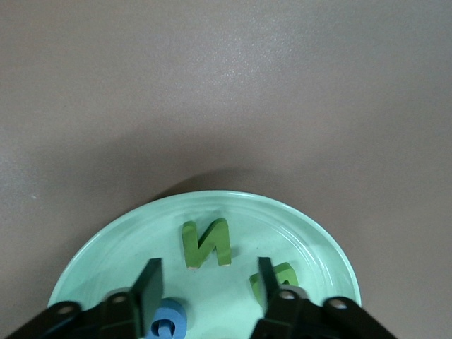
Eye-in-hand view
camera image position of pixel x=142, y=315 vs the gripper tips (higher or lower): lower
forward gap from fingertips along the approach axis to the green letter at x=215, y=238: 0.5 in
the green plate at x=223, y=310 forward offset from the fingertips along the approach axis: 0.9 in
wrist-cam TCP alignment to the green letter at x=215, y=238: 0.1 in right / 0.6 in up
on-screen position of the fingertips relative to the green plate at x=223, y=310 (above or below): above
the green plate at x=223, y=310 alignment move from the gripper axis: 0.3 in right / 1.7 in down
